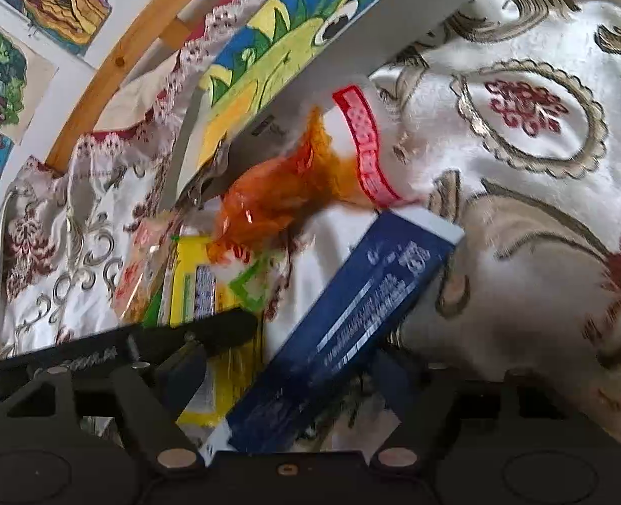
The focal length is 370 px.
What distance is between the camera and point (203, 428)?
0.615ft

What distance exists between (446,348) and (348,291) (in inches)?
1.59

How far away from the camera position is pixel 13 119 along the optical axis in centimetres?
64.7

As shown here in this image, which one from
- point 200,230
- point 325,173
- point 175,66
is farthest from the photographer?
point 175,66

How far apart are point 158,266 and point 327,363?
187 mm

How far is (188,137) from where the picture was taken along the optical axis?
0.437 meters

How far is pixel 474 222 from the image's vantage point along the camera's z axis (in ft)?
0.418

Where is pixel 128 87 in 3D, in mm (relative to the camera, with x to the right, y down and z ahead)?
(-326, -302, 578)

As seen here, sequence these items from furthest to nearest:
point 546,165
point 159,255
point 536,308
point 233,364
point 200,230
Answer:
point 159,255, point 200,230, point 233,364, point 546,165, point 536,308

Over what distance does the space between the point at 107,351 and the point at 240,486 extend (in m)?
0.091

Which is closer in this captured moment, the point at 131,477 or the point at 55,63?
the point at 131,477

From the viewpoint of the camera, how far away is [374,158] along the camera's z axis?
14.6 centimetres

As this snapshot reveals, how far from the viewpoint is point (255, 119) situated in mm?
235

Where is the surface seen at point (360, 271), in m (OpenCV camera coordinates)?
(0.018, 0.007, 0.135)

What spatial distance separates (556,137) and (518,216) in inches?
1.85

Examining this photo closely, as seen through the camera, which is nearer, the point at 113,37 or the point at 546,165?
the point at 546,165

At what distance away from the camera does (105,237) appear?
0.511 m

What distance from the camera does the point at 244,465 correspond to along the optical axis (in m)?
0.054

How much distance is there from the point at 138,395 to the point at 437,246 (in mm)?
105

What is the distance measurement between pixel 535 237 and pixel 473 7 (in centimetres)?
17.1

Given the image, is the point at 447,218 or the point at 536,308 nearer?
the point at 536,308

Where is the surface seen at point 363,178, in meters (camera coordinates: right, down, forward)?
(0.022, -0.030, 0.152)

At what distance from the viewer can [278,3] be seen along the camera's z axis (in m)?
0.374
